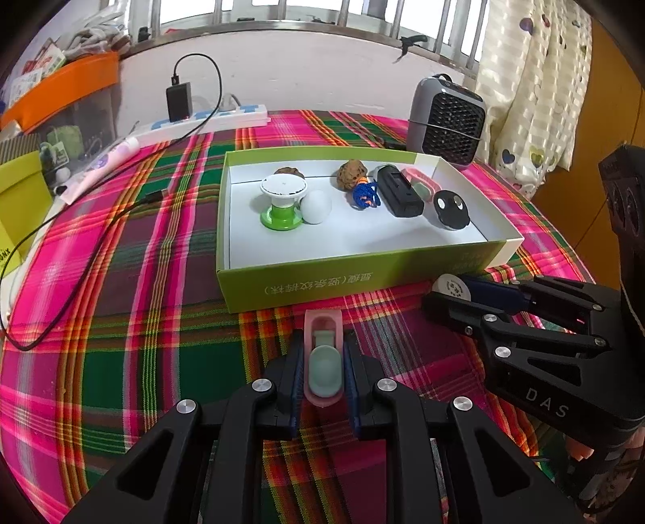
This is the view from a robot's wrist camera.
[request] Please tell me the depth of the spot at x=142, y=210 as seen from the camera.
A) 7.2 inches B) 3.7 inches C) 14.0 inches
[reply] A)
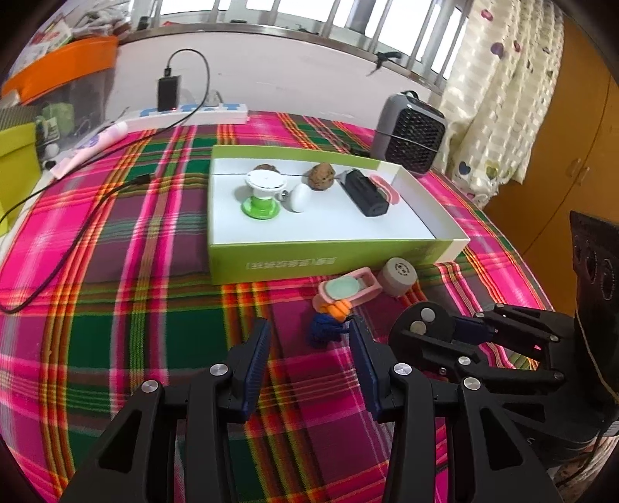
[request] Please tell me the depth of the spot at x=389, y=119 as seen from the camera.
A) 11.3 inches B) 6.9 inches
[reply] A)
